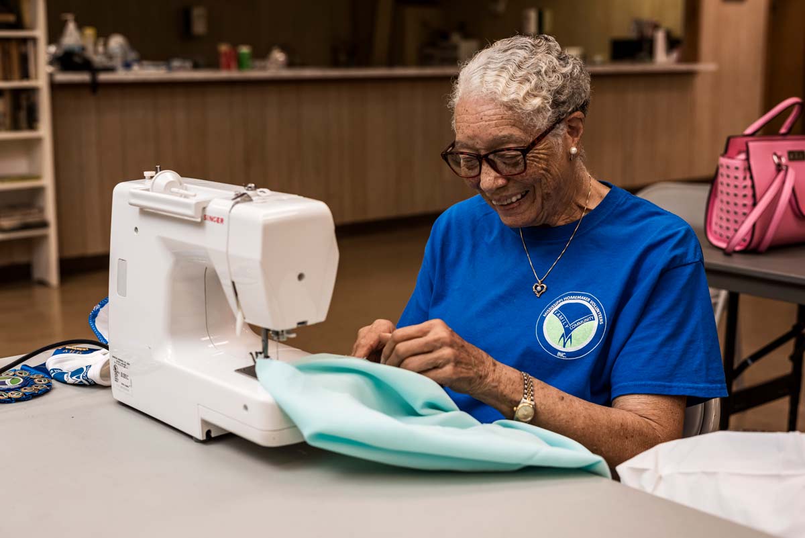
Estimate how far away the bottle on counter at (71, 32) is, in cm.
500.0
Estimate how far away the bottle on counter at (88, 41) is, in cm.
520.7
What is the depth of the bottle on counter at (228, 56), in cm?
600.8
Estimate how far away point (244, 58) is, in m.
6.004
